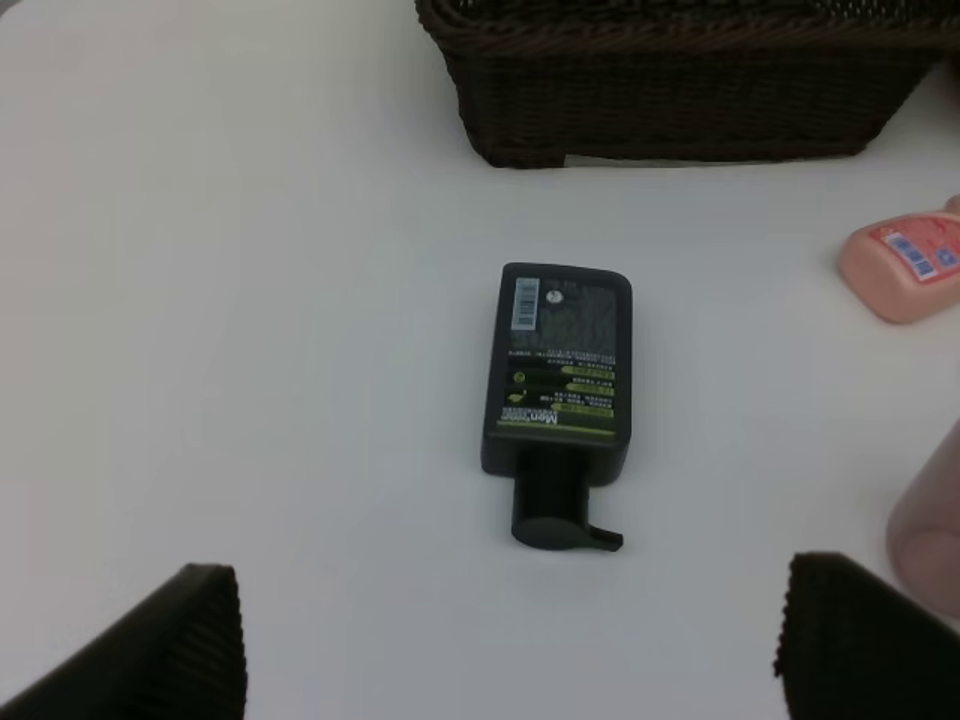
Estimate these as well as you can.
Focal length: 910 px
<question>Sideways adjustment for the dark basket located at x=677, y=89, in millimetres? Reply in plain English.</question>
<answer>The horizontal offset in the image from the tool tip to the dark basket located at x=677, y=89 is 97 millimetres to the right.</answer>
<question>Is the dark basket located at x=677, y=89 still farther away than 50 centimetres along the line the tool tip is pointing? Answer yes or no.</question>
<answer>No.</answer>
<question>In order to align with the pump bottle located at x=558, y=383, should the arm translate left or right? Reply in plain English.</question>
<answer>To reach the pump bottle located at x=558, y=383, the hand has to go right.</answer>
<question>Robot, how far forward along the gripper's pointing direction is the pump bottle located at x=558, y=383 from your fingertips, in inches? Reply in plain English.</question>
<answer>Depth-wise, along the approach, the pump bottle located at x=558, y=383 lies in front of the fingers by 10 inches.</answer>
